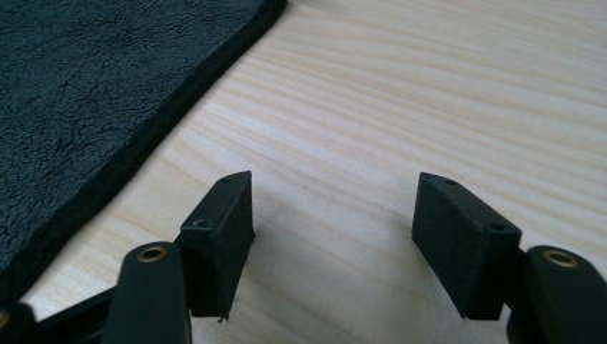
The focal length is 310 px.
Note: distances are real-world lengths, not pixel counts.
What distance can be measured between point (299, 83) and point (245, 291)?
3.70 inches

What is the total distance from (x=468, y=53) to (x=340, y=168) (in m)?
0.10

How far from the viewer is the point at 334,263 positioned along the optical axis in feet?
0.34

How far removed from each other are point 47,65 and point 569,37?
0.27 meters

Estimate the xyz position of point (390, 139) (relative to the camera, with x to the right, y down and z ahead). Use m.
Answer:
(0.037, -0.014, 0.129)

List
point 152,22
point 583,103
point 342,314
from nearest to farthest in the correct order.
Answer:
1. point 342,314
2. point 583,103
3. point 152,22

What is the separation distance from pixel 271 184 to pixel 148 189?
47mm

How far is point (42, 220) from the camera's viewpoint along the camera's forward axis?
0.11 m

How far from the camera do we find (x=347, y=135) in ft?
0.43

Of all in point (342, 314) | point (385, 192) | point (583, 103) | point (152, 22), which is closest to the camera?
point (342, 314)

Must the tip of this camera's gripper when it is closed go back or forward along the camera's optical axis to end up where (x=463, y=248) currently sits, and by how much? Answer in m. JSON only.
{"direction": "back", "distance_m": 0.042}

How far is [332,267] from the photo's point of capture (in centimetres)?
10.2

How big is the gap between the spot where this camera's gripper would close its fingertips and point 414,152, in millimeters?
42

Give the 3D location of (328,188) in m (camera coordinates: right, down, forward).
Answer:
(0.010, 0.006, 0.117)

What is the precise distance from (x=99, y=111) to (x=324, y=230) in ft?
0.36

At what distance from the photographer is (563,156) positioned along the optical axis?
0.408 ft

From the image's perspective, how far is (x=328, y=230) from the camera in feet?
0.36

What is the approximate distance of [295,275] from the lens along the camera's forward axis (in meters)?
0.10

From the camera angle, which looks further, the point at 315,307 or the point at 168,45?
the point at 168,45

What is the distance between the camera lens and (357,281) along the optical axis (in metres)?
0.10

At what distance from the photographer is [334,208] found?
113 mm

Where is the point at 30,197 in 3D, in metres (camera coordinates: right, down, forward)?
(-0.101, 0.009, 0.115)

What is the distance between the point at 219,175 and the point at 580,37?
198mm

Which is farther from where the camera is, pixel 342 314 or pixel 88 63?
pixel 88 63

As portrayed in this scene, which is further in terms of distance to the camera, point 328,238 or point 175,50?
point 175,50

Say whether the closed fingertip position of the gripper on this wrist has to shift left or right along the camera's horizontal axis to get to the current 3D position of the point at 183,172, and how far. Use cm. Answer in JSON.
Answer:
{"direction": "left", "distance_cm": 5.5}

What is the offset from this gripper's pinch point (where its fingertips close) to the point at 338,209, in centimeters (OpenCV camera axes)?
(0.4, 0.5, 0.1)
